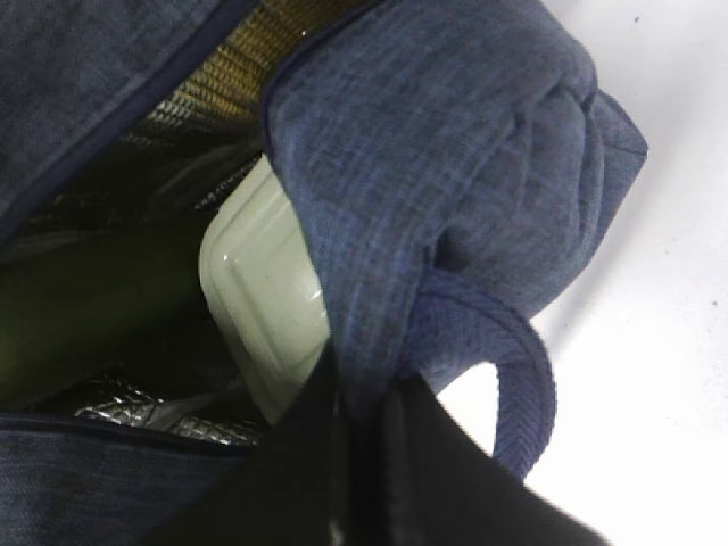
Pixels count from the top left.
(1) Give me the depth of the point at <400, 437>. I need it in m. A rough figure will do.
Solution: 0.08 m
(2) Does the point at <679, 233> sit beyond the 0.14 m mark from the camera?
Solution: yes
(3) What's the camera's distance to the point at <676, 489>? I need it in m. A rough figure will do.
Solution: 0.25 m
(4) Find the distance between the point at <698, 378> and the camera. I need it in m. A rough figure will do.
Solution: 0.25 m
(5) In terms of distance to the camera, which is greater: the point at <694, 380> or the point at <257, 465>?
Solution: the point at <694, 380>
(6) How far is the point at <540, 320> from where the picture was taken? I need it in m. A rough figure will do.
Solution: 0.27 m
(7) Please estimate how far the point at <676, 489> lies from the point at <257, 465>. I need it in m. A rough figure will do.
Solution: 0.25 m
